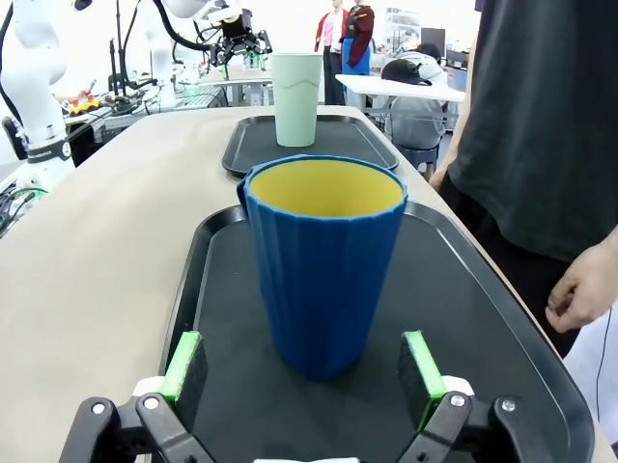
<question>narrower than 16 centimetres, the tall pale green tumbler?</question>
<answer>Yep</answer>
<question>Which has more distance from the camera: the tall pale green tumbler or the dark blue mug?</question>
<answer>The tall pale green tumbler</answer>
